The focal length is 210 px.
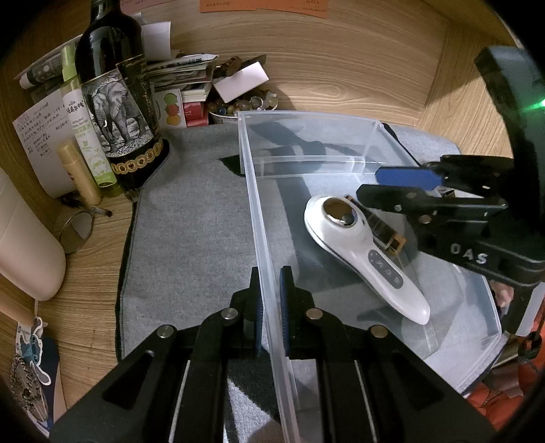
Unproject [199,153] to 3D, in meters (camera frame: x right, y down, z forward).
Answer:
(-0.092, -0.085, 0.246)

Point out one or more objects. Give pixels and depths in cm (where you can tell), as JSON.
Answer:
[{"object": "clear plastic bin", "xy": [340, 118]}, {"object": "dark wine bottle", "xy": [116, 98], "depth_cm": 11.8}, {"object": "green-capped spray bottle", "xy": [84, 119]}]

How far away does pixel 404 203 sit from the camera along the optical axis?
0.110 metres

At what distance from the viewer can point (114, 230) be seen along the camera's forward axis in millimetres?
192

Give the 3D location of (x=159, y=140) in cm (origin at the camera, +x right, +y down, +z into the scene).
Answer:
(-12.3, -8.6, 19.3)

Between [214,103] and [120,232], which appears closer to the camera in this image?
[120,232]

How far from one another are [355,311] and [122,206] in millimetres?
280

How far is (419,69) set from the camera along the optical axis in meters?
0.298

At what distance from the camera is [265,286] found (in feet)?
0.294

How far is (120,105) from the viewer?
0.413 feet

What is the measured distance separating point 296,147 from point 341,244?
0.121 meters

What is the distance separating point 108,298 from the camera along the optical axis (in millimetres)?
146

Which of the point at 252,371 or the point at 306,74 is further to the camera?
the point at 306,74

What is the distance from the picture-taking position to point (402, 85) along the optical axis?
33.8cm

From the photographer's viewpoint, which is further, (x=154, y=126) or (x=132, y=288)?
(x=154, y=126)

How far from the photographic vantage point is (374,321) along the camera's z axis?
0.145 metres

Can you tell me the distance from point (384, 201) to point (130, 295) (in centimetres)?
21.3

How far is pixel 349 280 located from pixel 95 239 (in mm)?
280
